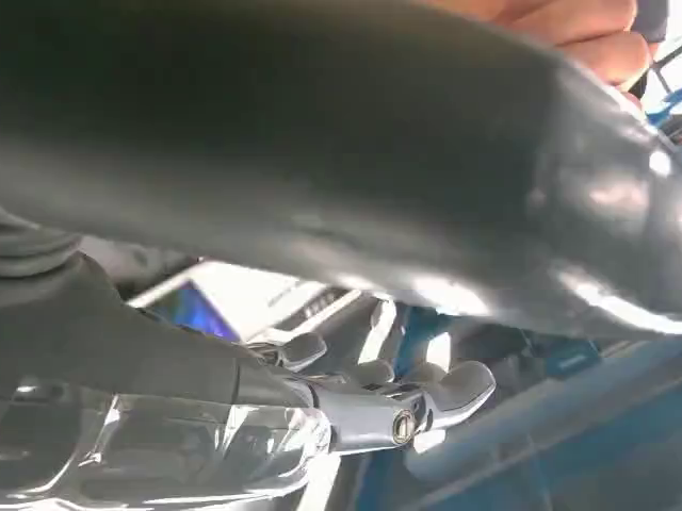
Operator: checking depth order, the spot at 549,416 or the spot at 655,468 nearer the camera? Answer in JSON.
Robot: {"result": "spot at 655,468"}
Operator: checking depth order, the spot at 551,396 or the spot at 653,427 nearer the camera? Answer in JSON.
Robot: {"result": "spot at 653,427"}
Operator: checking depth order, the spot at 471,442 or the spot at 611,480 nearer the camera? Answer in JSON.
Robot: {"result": "spot at 611,480"}
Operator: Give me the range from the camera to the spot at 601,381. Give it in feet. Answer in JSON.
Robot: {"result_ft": 7.3}
